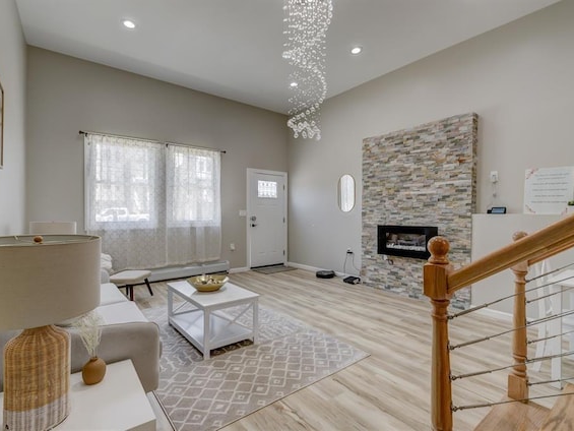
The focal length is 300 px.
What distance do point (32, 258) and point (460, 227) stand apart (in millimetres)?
4228

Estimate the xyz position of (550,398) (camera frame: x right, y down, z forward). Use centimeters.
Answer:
(170, 119, 201)

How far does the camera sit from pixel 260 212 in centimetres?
627

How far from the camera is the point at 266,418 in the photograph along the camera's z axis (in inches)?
69.4

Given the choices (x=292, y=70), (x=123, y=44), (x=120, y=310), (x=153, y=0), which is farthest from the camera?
(x=292, y=70)

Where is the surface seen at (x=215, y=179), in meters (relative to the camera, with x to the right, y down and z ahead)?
(-1.34, -0.68, 5.51)

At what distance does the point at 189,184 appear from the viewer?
5180mm

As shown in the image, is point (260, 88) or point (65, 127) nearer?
point (65, 127)

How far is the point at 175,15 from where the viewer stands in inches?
129

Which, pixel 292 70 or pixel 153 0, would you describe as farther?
pixel 292 70

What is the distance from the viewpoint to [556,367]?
216 centimetres

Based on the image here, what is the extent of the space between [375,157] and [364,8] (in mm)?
2135

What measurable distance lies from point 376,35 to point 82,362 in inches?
169

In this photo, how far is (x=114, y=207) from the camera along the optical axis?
14.5ft

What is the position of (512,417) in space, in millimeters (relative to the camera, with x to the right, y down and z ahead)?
(1056, 948, 1448)

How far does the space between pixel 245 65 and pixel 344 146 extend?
7.26 ft

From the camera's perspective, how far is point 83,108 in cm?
420

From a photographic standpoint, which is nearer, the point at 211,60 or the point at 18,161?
the point at 18,161

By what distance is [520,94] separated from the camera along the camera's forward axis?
3523mm

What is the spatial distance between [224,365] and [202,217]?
3.40 m

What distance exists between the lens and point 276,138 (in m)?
6.54

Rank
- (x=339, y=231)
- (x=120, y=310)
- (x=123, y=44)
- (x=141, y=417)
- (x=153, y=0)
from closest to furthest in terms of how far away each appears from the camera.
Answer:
1. (x=141, y=417)
2. (x=120, y=310)
3. (x=153, y=0)
4. (x=123, y=44)
5. (x=339, y=231)

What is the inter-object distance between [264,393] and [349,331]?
1.33 metres
